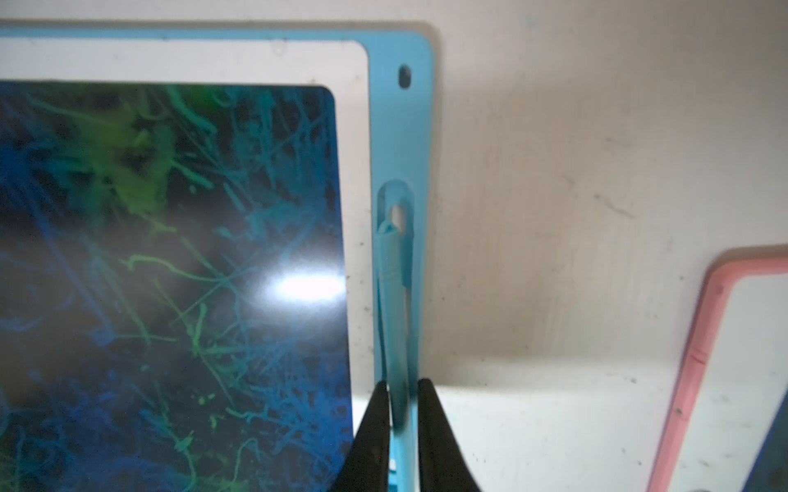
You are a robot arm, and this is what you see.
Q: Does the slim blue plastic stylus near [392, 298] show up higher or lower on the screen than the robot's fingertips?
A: higher
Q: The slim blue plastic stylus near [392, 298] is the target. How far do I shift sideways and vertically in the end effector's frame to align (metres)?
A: left 0.001 m and up 0.036 m
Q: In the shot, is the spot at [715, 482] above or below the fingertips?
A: below
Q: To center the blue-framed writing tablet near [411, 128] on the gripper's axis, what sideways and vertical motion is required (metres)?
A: right 0.003 m and up 0.081 m
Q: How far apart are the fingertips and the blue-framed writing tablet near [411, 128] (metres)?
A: 0.082 m
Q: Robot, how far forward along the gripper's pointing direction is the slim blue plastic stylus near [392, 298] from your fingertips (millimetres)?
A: 6 mm
